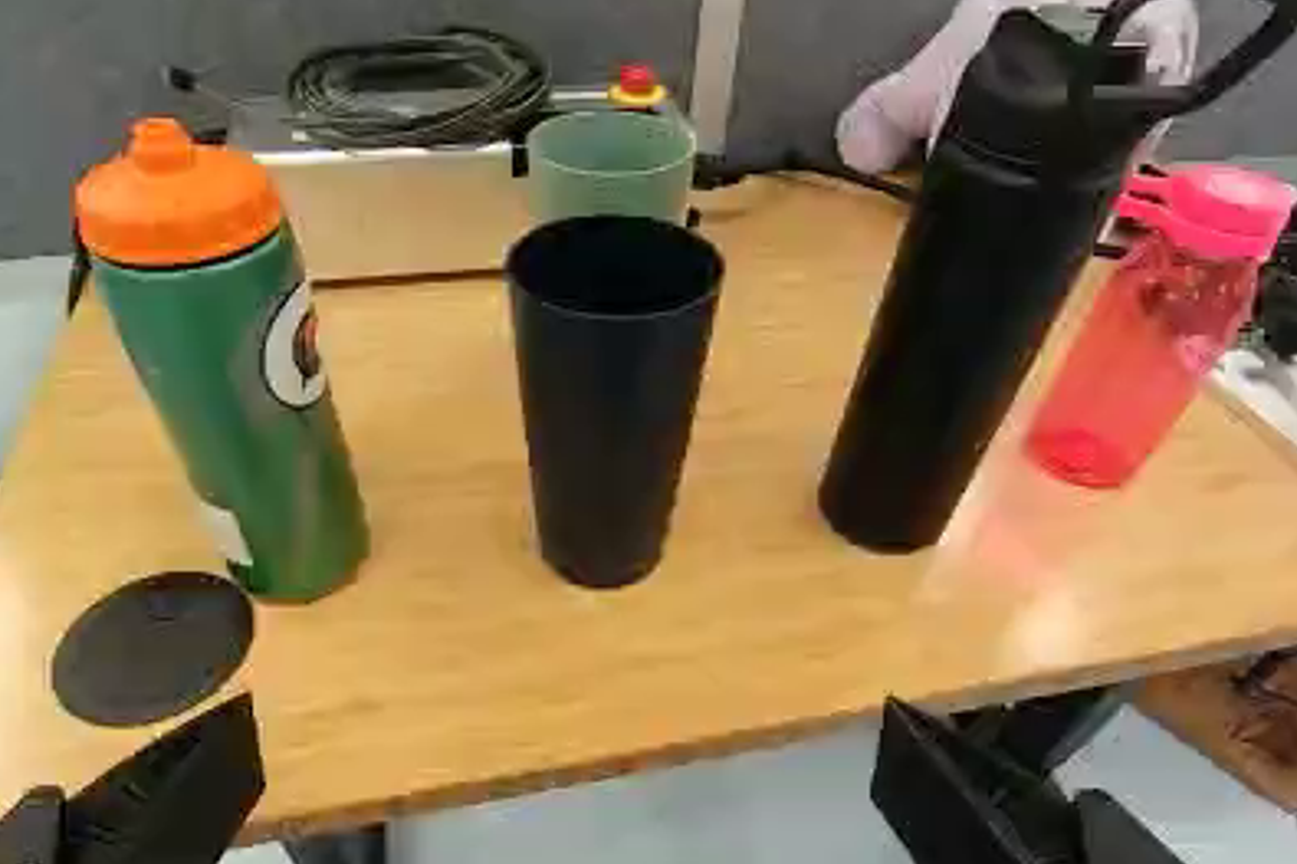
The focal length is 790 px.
With col = 1 - int(2 * x / width), which index would the black bottle @ (x=970, y=277) get, column 1 or column 0?
column 0
Does the black bottle @ (x=970, y=277) appear somewhere other than left of the photo's centre?
yes
